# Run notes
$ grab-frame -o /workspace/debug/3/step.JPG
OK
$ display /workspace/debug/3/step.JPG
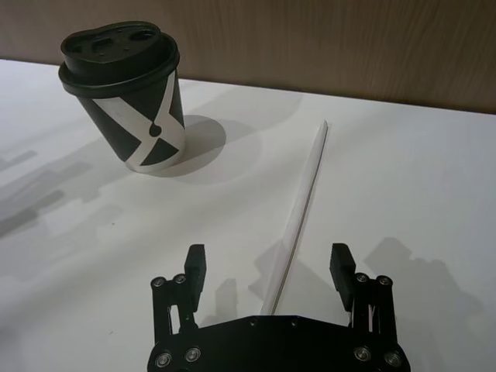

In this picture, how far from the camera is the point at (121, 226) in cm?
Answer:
about 24.2 centimeters
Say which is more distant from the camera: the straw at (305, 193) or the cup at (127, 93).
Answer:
the straw
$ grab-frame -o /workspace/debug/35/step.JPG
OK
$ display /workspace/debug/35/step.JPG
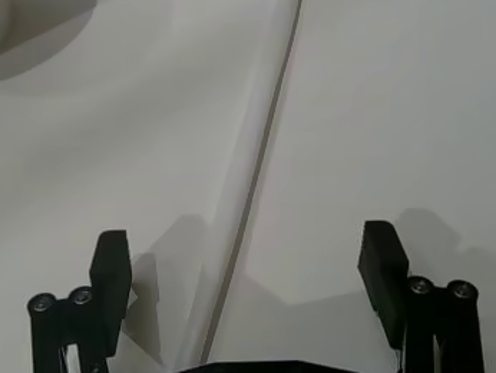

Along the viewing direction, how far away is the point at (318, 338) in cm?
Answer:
about 17.2 centimeters
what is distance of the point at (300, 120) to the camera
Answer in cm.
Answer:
about 21.5 centimeters
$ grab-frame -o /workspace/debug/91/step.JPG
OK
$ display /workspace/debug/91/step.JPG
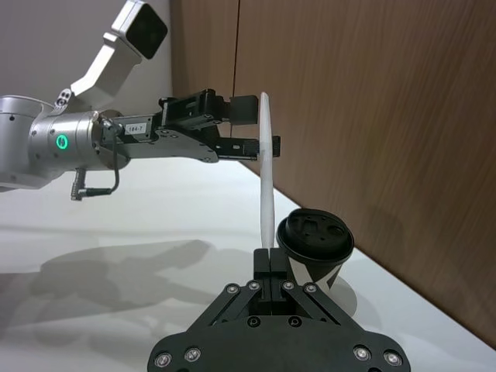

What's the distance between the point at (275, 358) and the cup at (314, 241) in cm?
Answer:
about 24.6 centimeters
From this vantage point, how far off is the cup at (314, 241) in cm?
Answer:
about 33.4 centimeters
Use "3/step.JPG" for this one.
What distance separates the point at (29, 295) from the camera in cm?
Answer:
about 20.8 centimeters
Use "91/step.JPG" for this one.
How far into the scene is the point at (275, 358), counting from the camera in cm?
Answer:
about 9.6 centimeters
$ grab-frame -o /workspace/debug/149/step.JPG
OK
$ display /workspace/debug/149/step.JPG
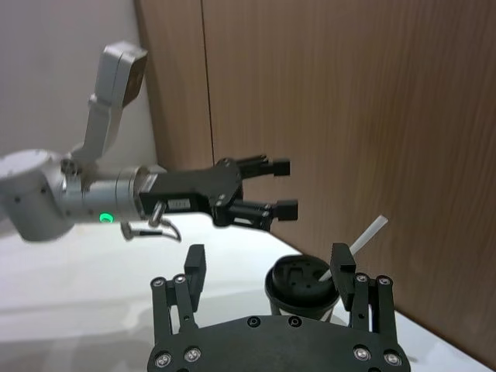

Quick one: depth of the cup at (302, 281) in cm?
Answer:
about 35.0 centimeters
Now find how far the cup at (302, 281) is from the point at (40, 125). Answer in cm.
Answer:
about 81.4 centimeters
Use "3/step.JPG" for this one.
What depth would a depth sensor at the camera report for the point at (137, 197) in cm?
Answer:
about 26.2 centimeters
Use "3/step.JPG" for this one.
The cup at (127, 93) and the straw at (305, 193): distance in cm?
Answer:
about 15.4 centimeters
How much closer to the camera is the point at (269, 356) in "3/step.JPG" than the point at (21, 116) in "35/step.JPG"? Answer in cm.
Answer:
11.9 centimeters
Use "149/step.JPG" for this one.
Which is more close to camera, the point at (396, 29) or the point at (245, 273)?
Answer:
the point at (396, 29)
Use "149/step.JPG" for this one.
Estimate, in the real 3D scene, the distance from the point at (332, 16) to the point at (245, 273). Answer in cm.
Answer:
about 40.9 centimeters
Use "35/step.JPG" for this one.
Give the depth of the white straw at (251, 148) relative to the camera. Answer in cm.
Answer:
about 20.8 centimeters
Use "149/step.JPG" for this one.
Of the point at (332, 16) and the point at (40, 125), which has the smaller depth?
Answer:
the point at (332, 16)
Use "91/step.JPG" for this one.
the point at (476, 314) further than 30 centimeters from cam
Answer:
yes
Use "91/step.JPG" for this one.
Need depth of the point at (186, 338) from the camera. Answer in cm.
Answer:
about 10.5 centimeters
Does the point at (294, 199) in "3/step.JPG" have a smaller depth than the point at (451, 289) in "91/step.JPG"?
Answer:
yes
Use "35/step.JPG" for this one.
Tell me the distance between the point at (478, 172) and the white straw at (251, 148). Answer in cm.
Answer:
about 7.9 centimeters
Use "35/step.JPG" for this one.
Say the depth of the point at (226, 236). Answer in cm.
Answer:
about 19.0 centimeters
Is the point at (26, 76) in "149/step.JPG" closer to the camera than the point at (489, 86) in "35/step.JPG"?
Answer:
no
